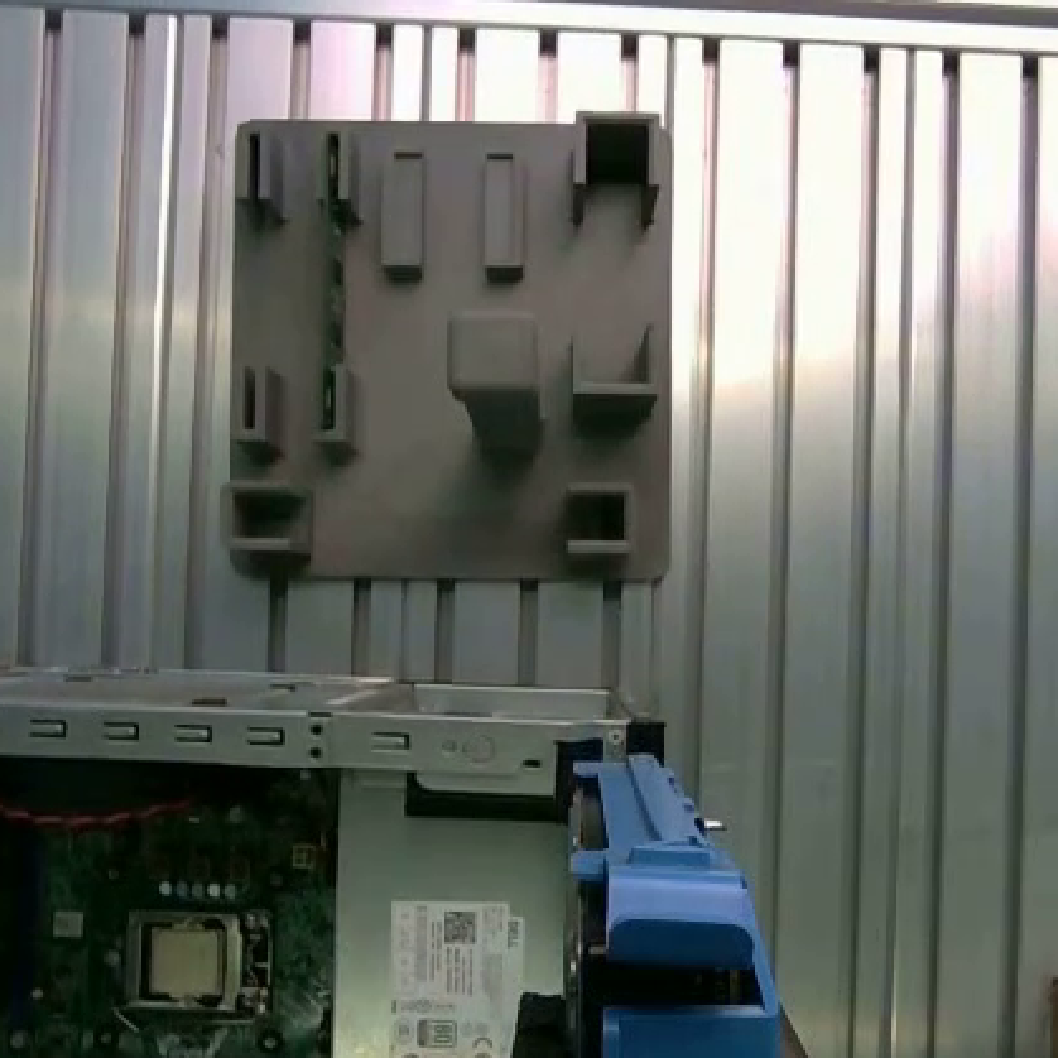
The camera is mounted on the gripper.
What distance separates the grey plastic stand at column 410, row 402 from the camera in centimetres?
46.7

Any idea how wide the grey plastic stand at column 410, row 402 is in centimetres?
20.3

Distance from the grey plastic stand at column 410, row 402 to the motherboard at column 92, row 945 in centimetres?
28.8

